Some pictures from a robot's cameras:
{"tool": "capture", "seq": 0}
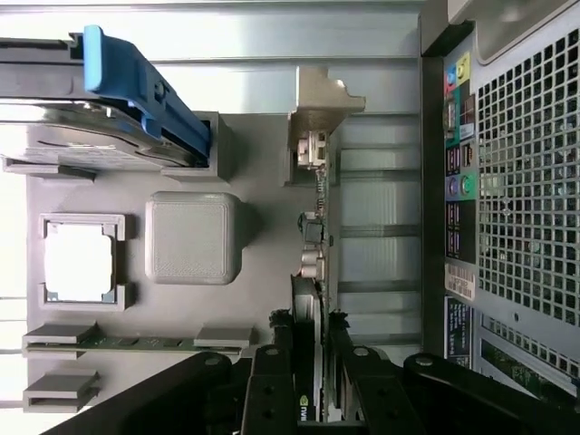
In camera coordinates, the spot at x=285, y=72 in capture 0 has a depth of 251 millimeters.
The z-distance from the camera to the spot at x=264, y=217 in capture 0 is 249 millimeters.
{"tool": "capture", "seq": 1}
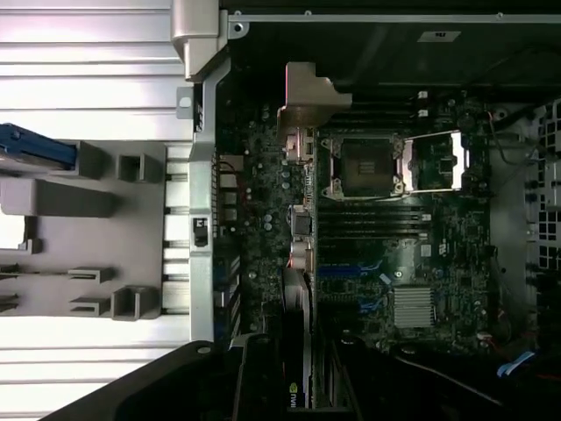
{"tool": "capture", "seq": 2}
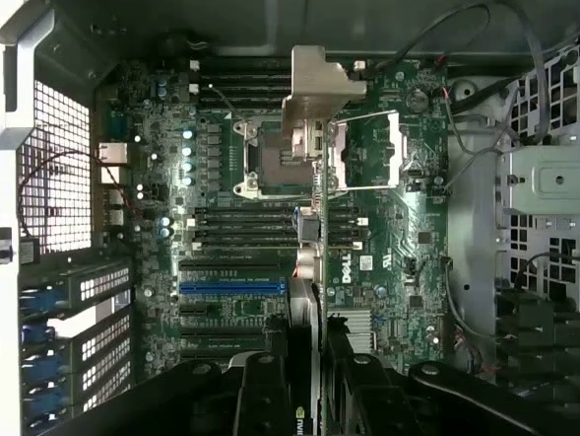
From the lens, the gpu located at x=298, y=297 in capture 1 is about 145 millimeters away.
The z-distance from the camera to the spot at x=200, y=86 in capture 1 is 258 millimeters.
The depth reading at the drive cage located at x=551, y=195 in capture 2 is 277 millimeters.
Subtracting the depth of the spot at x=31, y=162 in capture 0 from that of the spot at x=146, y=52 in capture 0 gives 57 millimeters.
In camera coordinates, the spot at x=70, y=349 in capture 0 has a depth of 221 millimeters.
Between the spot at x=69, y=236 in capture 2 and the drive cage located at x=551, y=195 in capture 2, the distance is 347 millimeters.
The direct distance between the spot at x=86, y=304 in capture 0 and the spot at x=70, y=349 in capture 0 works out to 28 millimeters.
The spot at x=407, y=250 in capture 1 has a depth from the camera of 391 millimeters.
